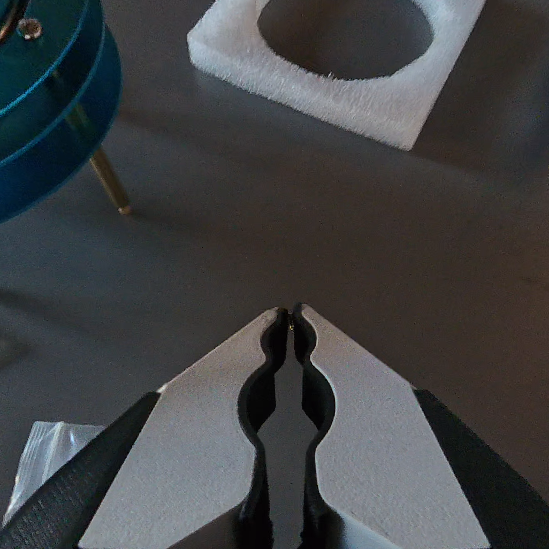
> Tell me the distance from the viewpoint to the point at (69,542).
6.1 cm
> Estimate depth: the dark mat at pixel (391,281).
18.0 cm
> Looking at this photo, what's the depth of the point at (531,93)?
22.9 cm
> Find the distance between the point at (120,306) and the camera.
17.6 cm
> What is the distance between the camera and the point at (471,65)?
23.8 cm
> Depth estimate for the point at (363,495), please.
6.6 cm
